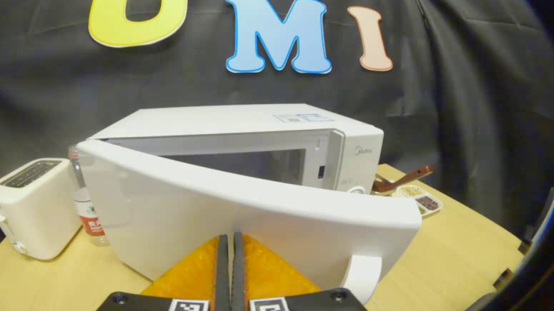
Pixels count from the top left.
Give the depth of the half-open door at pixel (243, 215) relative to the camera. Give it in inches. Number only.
5.6
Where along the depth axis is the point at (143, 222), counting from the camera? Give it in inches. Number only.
7.4
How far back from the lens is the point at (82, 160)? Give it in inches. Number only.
7.5
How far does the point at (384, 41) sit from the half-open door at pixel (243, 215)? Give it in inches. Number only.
38.5
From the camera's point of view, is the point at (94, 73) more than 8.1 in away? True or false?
True
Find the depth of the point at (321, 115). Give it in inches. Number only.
16.4
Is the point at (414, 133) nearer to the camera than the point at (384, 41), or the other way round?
point at (384, 41)
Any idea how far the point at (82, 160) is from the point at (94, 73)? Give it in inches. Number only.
17.6
